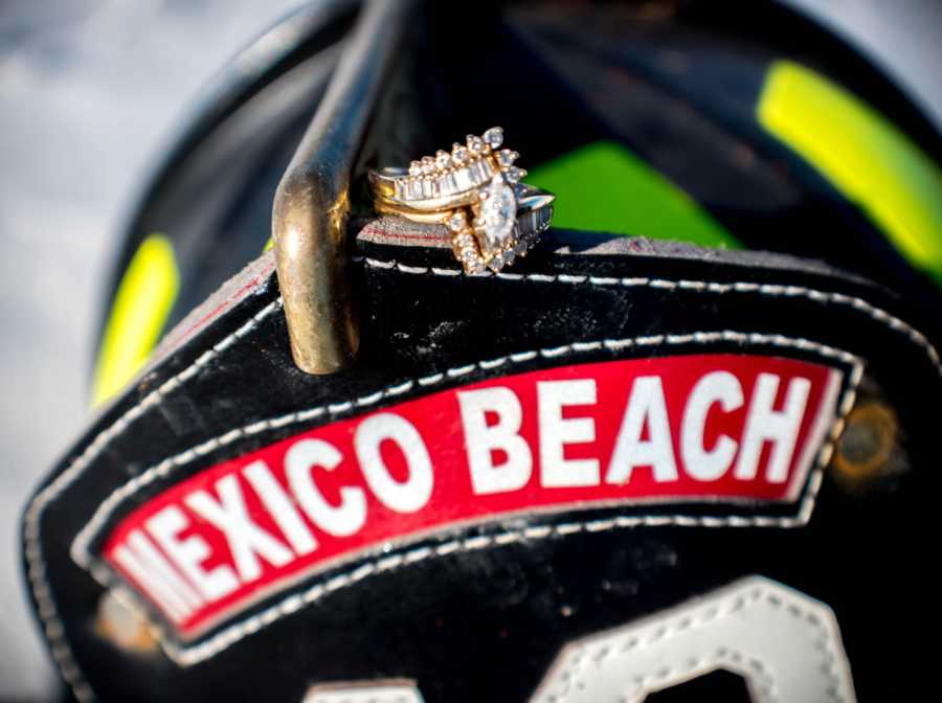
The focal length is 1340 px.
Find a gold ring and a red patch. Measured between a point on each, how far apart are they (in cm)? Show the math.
Gold ring: pixel (470, 200), depth ≈ 14.9 cm
Red patch: pixel (480, 469), depth ≈ 16.7 cm
Gap in the image plane ≈ 3.1 cm
Depth gap = 16.7 - 14.9 = 1.8 cm
Straight-line distance = sqrt(gap in the image plane^2 + depth gap^2) = sqrt(3.1^2 + 1.8^2) = 3.6 cm
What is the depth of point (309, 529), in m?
0.170
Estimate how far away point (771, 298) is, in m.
0.160
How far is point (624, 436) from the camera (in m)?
0.165
